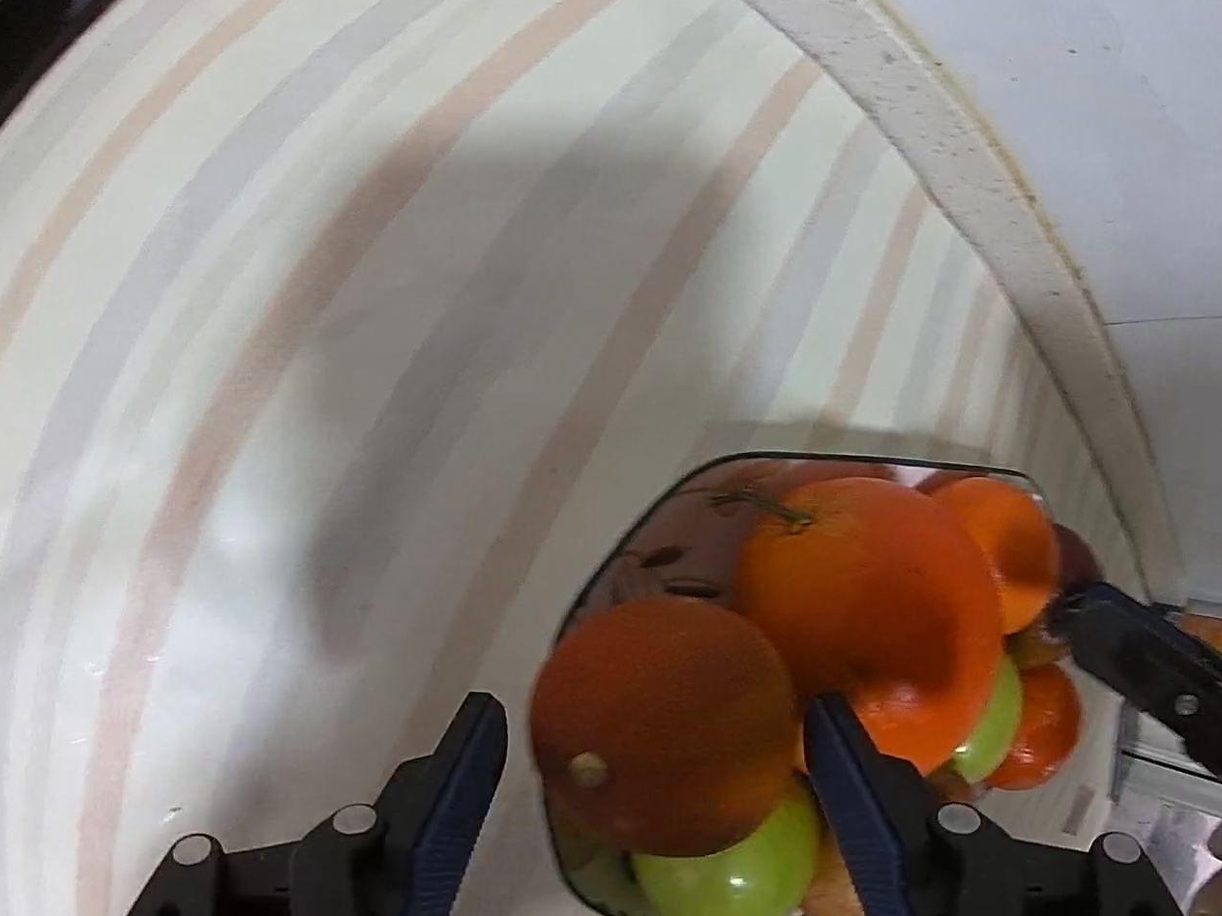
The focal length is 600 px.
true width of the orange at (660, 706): 5 centimetres
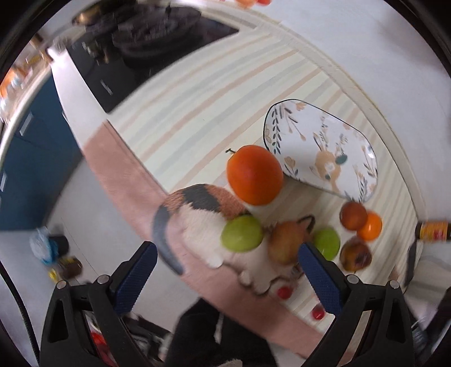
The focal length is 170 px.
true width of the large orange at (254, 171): 8 centimetres
